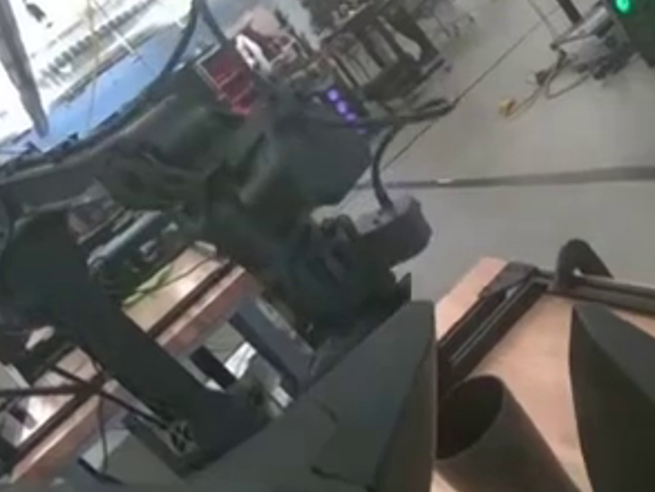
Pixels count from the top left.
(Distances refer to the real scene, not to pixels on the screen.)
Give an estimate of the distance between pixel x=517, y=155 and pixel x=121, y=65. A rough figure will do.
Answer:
roughly 2.5 m
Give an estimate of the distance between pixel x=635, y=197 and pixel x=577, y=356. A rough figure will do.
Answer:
roughly 2.8 m
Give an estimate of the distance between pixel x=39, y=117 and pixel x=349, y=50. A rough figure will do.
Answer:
roughly 1.9 m
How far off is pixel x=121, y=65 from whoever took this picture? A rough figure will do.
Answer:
roughly 4.6 m
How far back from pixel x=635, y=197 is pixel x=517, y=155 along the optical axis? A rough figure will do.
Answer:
roughly 1.2 m
